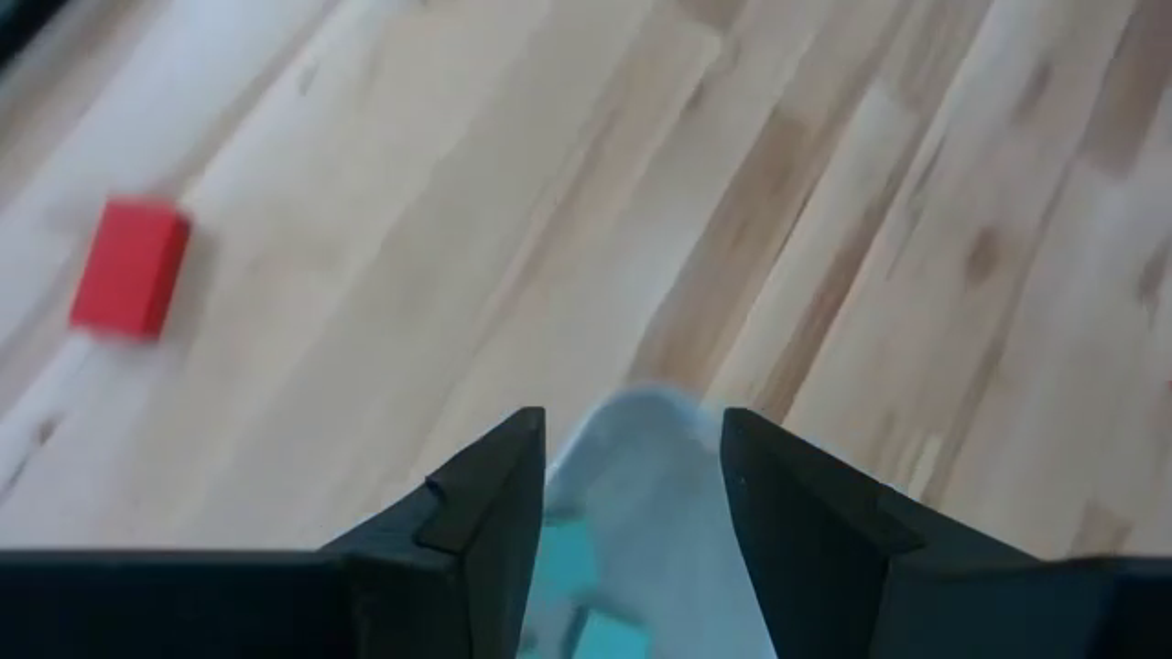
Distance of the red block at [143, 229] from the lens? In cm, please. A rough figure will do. Measured from the camera, the red block at [143, 229] is 26 centimeters away.
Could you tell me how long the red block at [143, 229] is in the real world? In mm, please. Based on the photo, the length of the red block at [143, 229] is estimated at 61 millimeters.
